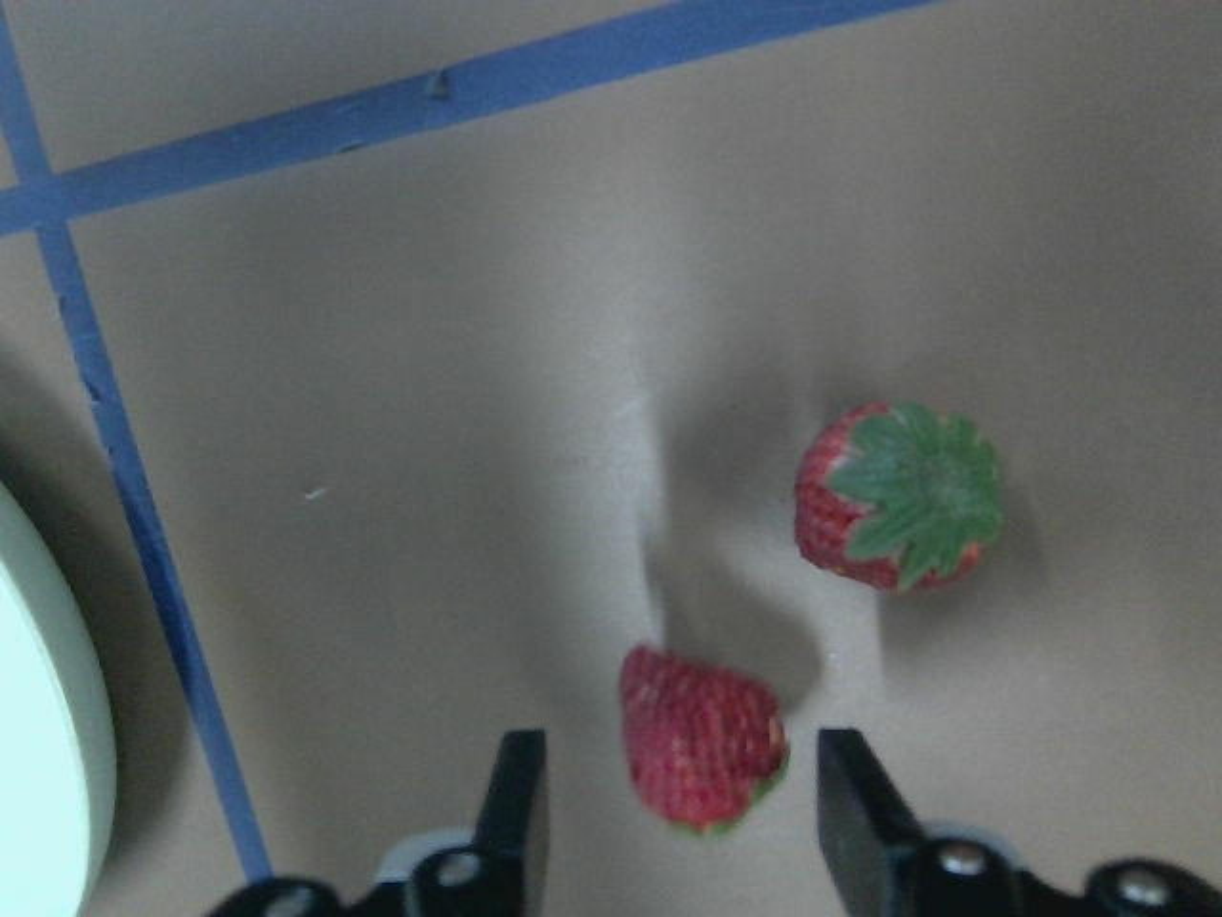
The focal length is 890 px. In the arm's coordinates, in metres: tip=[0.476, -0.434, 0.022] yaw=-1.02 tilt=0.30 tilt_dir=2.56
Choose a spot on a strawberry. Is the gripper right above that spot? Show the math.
Strawberry: pixel (898, 486)
Going straight down, the gripper lands at: (681, 780)
Gap right in the picture ≈ 0.035 m
Gap up in the picture ≈ 0.058 m
Picture right, in the arm's axes = (cos(yaw), sin(yaw)) = (cos(-1.02), sin(-1.02)) = (0.523, -0.852)
Picture up, in the arm's axes = (-sin(yaw), cos(yaw)) = (0.852, 0.523)
Move = gap right · picture right + gap up · picture up = 0.035 · (0.523, -0.852) + 0.058 · (0.852, 0.523) = (0.068, 0.001) m
New position = tip + move = (0.476, -0.434) + (0.068, 0.001) = (0.544, -0.433) m
Length of the move = √(0.068² + 0.001²) = 0.068 m
Lined up (within 0.02 m)? 0.068 ≥ 0.02, so no
